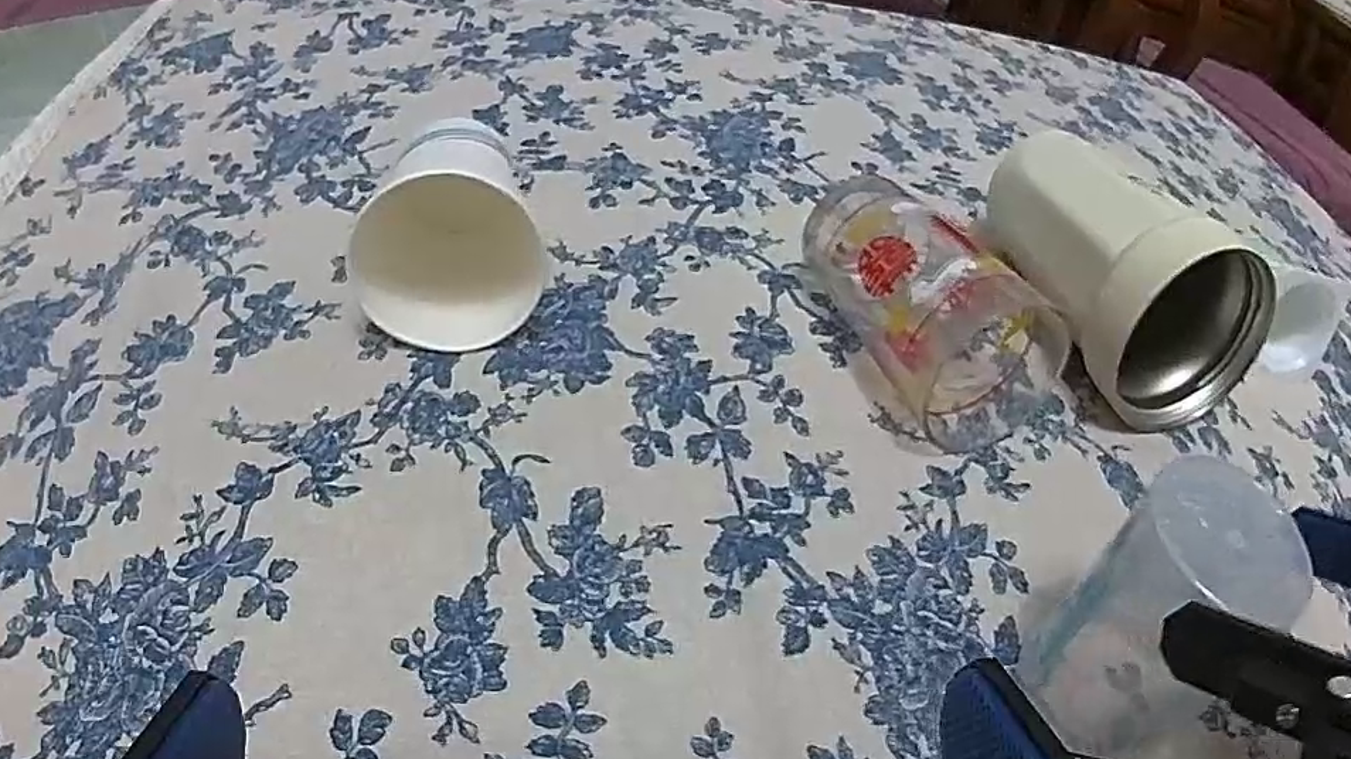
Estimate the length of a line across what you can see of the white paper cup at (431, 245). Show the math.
Actual span ≈ 6.8 cm
Endpoints: (347, 278), (527, 209)
Apparent span = sqrt((527 - 347)^2 + (278 - 209)^2) = 193 px
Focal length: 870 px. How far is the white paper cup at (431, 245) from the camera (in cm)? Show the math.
Depth = focal length * actual span / apparent span = 870 * 6.8 / 193 = 30.7 cm
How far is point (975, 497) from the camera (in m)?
0.285
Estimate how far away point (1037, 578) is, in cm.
26.2
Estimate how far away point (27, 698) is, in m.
0.203
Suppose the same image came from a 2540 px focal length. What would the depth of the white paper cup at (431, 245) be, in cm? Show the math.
Depth = focal length * actual span / apparent span = 2540 * 6.8 / 193 = 89.5 cm
